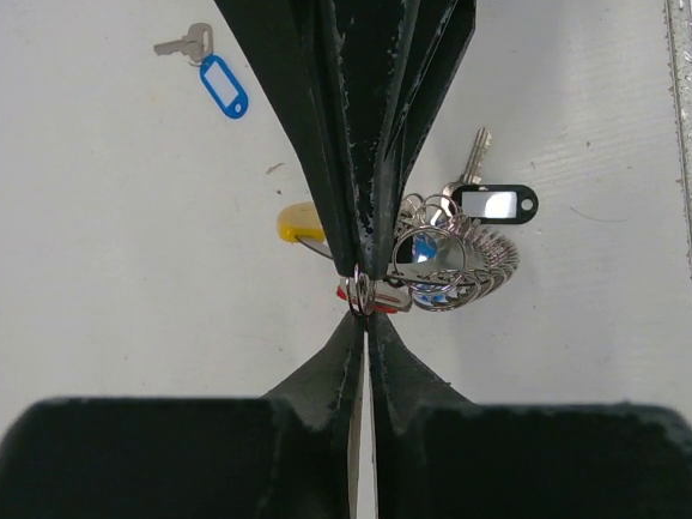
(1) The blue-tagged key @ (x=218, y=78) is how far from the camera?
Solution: 32.3cm
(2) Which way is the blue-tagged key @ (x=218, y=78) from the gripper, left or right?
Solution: left
